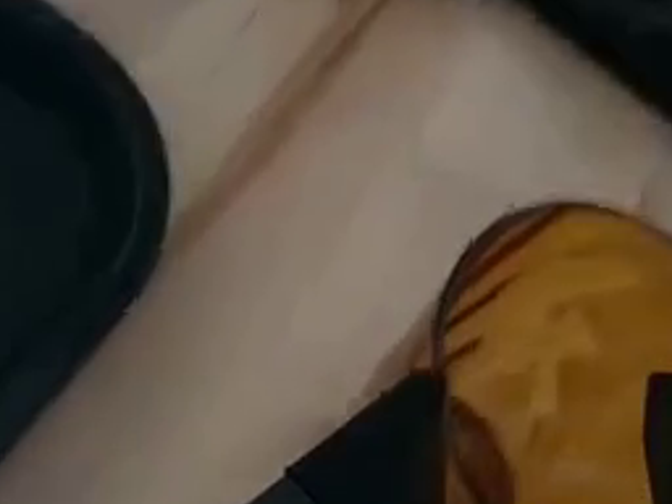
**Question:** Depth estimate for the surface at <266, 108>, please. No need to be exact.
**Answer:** 0.31 m.

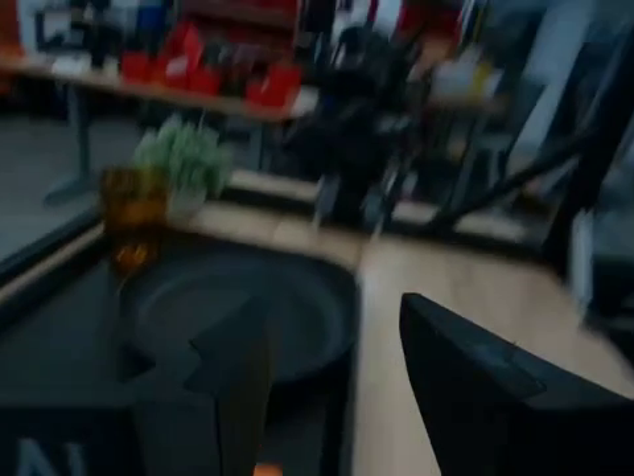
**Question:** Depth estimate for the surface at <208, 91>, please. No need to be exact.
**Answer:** 2.45 m.

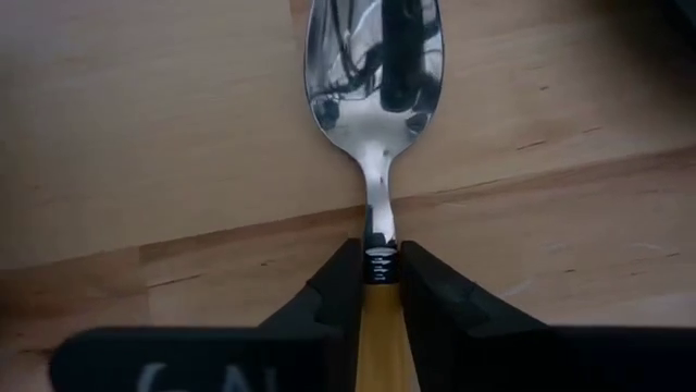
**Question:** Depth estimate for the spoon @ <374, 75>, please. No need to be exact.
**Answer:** 0.10 m.

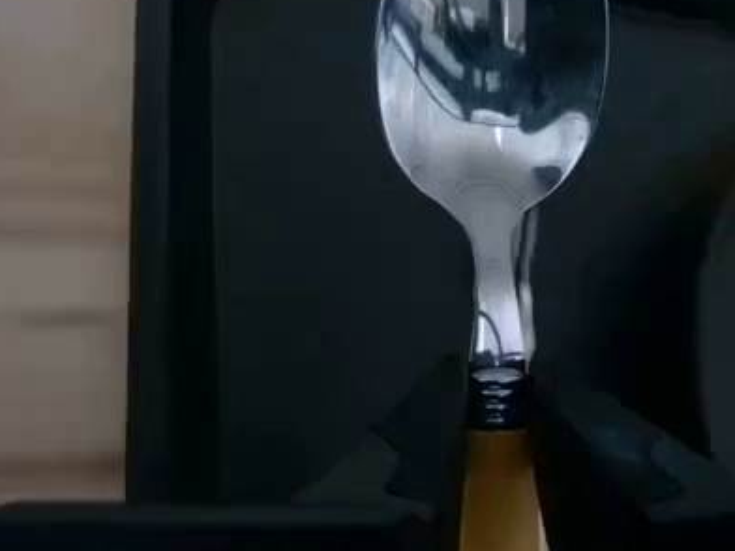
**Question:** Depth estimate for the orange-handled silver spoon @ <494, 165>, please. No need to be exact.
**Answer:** 0.10 m.

